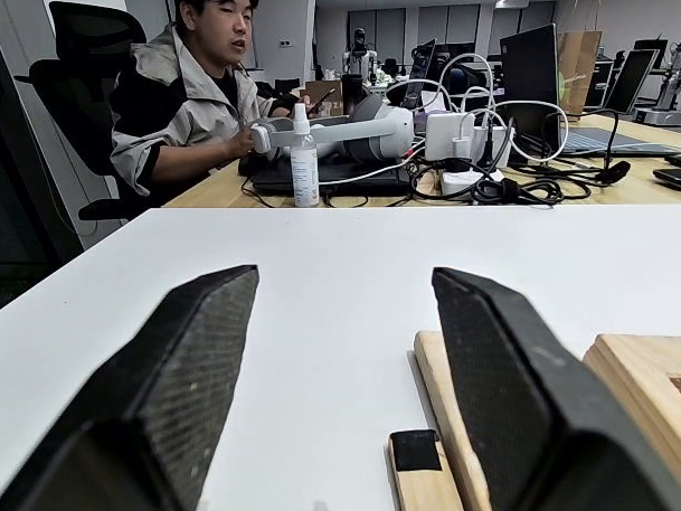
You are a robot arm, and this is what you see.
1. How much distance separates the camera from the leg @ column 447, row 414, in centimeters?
Its depth is about 16.2 centimeters.
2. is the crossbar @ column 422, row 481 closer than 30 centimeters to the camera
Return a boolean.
True
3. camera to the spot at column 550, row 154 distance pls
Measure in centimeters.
About 72.1 centimeters.
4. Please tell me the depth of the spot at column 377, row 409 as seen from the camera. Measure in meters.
About 0.188 meters.
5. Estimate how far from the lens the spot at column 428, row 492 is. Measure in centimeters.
Approximately 13.7 centimeters.
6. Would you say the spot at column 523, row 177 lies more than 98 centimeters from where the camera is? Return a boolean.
False
